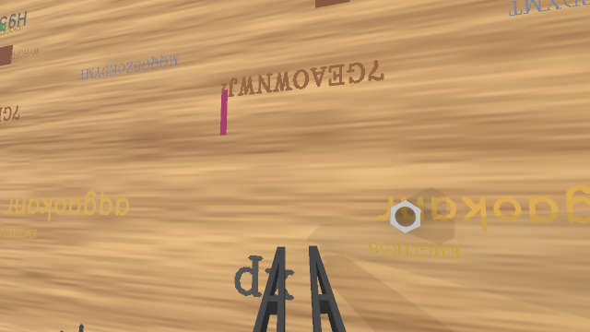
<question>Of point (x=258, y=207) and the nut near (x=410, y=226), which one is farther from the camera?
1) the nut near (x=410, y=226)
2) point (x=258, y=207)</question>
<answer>2) point (x=258, y=207)</answer>
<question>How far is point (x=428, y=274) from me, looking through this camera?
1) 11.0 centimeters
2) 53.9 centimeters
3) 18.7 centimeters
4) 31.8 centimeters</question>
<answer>1) 11.0 centimeters</answer>
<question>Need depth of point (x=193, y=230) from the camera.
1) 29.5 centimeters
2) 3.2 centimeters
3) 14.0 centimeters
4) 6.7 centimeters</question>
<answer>3) 14.0 centimeters</answer>
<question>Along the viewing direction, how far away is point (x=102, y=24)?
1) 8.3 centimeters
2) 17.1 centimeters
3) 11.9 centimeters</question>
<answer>2) 17.1 centimeters</answer>
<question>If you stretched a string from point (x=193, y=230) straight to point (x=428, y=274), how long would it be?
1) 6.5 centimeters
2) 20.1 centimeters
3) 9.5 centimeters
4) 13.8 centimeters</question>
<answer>3) 9.5 centimeters</answer>
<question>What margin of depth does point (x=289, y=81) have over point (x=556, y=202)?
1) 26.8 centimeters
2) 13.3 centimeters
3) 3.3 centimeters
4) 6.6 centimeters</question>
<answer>3) 3.3 centimeters</answer>
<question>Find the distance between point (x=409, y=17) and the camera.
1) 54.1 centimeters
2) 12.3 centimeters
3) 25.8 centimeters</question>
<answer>2) 12.3 centimeters</answer>
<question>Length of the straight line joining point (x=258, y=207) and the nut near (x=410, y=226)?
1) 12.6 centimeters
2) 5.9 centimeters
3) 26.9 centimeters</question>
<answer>2) 5.9 centimeters</answer>
